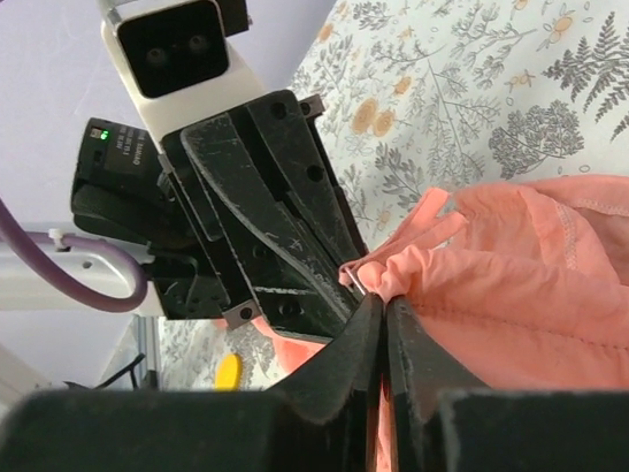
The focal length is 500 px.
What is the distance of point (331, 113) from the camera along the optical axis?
56.6 centimetres

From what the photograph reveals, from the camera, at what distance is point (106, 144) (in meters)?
0.29

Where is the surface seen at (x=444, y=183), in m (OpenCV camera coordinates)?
(0.098, -0.039, 0.365)

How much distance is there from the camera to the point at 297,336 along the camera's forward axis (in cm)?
22.7

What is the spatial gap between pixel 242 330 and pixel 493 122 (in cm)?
35.8

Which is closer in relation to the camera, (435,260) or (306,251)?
(435,260)

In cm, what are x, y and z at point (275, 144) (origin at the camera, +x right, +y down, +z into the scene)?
(-1.6, -3.9, 21.8)

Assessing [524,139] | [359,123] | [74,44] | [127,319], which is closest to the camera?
[524,139]

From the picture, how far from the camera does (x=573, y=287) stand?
0.515ft

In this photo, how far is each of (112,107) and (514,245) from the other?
666 millimetres

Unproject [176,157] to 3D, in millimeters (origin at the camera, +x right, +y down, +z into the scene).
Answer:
(-58, -34, 224)

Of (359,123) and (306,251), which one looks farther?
(359,123)

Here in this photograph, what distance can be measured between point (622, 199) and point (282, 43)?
646 millimetres

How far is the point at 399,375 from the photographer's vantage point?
0.08 m

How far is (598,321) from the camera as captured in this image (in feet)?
0.52

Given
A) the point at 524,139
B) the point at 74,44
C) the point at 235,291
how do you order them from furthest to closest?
the point at 74,44, the point at 524,139, the point at 235,291

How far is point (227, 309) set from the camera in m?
0.25

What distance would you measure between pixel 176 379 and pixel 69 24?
1.602 feet

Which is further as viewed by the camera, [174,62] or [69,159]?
[69,159]

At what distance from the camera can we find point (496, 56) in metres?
0.36

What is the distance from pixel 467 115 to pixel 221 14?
0.709 feet

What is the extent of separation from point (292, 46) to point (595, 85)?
584 millimetres

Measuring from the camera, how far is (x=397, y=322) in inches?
4.34
